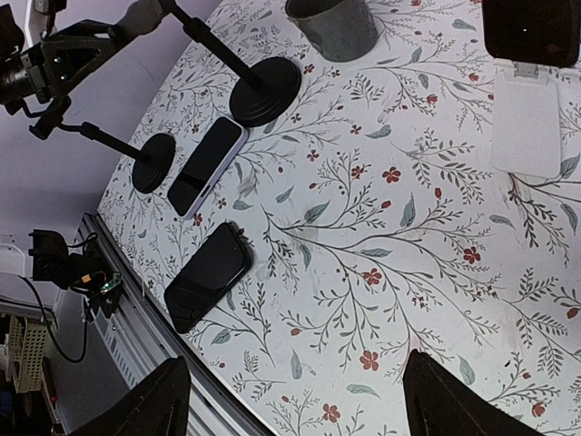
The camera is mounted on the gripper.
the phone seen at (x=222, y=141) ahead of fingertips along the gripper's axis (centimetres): 35
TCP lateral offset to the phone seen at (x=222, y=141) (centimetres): left: 9
